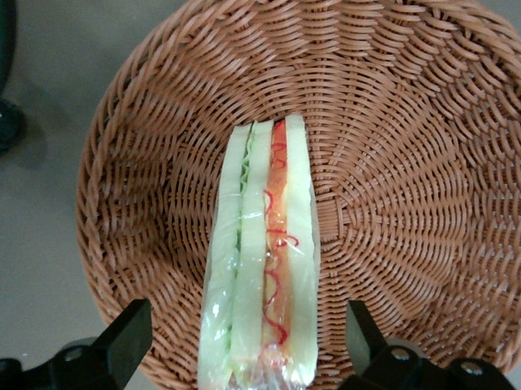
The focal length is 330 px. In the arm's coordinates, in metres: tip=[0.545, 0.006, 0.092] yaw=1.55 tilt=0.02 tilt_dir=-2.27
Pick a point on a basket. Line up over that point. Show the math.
Basket: at (419, 91)
Spot straight below the gripper: (251, 305)
Gap right in the picture ≈ 0.108 m
Gap up in the picture ≈ 0.112 m
Picture right, in the arm's axes = (cos(yaw), sin(yaw)) = (cos(1.55), sin(1.55)) = (0.021, 1.000)
Picture up, in the arm's axes = (-sin(yaw), cos(yaw)) = (-1.000, 0.021)
Move = gap right × picture right + gap up × picture up = 0.108 × (0.021, 1.000) + 0.112 × (-1.000, 0.021) = (-0.110, 0.110) m
New position = tip + move = (0.545, 0.006) + (-0.110, 0.110) = (0.435, 0.116) m
Distance to move = √((-0.110)² + 0.110²) = 0.156 m
Already lined up (within 0.02 m)? 0.156 ≥ 0.02, so no
